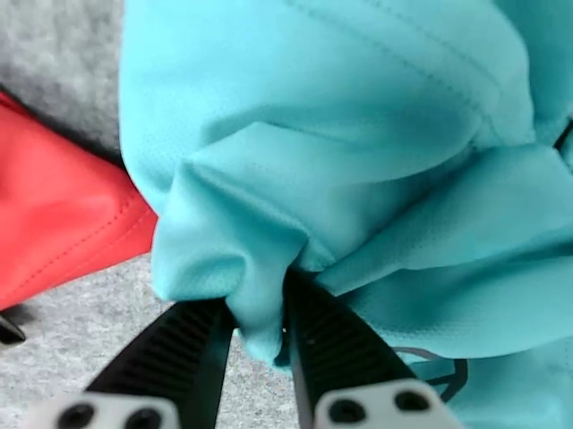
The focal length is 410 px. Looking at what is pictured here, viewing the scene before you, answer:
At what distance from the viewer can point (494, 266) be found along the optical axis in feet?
0.390

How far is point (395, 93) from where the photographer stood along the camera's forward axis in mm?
97

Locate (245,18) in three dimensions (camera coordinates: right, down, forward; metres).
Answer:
(-0.006, -0.041, 0.088)

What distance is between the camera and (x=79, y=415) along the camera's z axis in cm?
7.2

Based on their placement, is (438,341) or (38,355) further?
(38,355)

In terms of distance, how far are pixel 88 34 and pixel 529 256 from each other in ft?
0.440

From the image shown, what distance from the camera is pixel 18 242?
117mm

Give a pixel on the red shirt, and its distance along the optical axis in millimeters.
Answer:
(63, 214), 112 millimeters

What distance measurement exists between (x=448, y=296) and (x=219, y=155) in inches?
3.10

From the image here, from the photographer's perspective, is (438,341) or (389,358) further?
(438,341)

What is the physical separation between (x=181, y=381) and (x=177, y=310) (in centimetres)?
2.4

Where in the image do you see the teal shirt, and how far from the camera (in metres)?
(358,161), 0.103 metres

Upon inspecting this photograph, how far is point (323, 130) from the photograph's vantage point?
101 mm

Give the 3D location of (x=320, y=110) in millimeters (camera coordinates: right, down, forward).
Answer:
(11, -24, 99)

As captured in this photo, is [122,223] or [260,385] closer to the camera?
[122,223]

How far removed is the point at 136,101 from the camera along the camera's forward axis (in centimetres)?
9.8

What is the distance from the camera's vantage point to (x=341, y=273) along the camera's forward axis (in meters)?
0.120

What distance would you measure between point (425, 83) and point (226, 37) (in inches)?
1.85

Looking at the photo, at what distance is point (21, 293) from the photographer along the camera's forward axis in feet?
0.401
